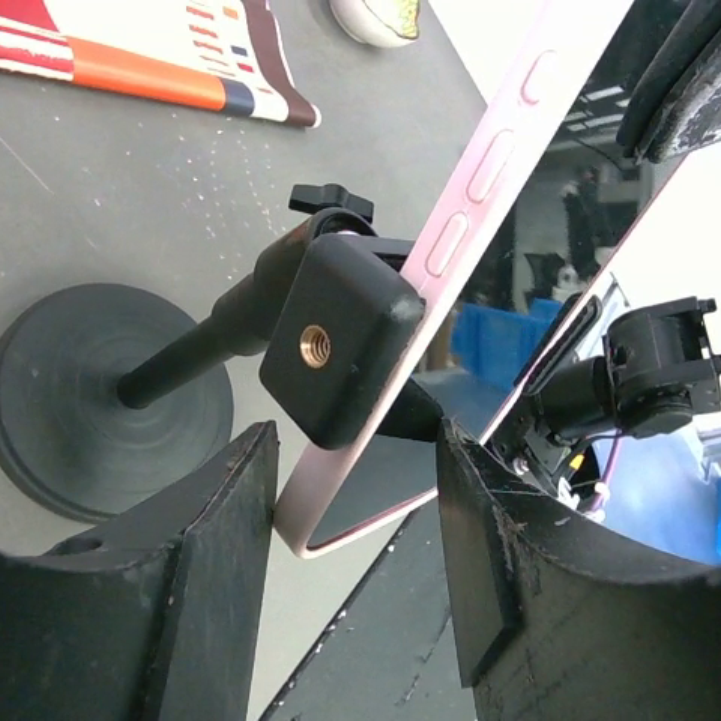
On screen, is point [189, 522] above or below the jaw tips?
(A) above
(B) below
B
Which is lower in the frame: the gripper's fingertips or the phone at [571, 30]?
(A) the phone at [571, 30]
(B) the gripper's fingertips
B
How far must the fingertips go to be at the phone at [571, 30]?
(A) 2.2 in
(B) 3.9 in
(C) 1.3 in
B
